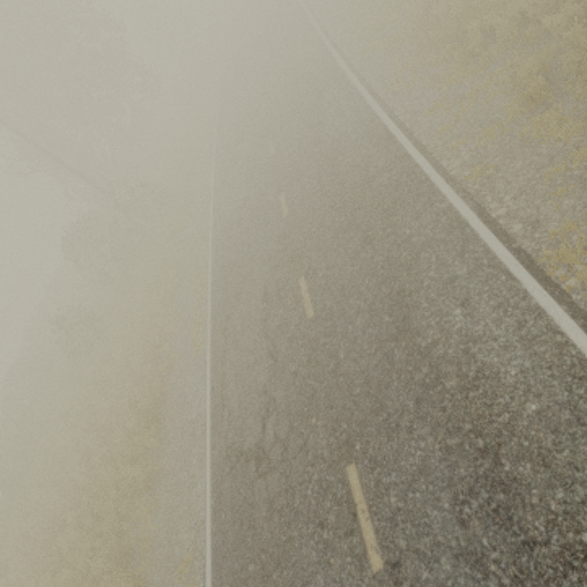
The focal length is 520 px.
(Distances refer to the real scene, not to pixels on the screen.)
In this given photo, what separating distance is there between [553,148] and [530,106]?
57.7 inches

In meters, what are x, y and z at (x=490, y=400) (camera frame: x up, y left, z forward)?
(-1.49, -2.62, 7.10)

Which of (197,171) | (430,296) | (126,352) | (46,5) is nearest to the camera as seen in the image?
(430,296)

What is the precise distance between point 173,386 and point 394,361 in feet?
28.3

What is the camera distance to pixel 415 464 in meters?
7.22

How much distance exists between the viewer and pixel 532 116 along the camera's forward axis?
10641 millimetres

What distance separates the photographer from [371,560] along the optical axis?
672cm

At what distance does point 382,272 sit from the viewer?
1061cm

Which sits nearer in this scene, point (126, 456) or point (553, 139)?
point (553, 139)

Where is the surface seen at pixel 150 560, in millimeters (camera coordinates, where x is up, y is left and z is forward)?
(-6037, 3254, 10841)

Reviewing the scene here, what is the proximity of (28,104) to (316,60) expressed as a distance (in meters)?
21.7

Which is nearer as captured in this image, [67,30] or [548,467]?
[548,467]

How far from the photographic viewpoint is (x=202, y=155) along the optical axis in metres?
29.9

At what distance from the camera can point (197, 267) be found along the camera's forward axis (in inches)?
781

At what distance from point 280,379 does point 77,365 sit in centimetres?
1732

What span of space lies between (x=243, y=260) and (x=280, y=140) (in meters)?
6.10

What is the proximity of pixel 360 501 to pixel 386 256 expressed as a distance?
5174mm

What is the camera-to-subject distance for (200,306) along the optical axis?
17329 mm

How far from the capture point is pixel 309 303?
466 inches

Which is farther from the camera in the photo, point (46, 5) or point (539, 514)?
point (46, 5)

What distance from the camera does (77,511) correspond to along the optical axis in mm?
14826

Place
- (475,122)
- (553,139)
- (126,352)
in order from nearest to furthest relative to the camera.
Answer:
(553,139), (475,122), (126,352)
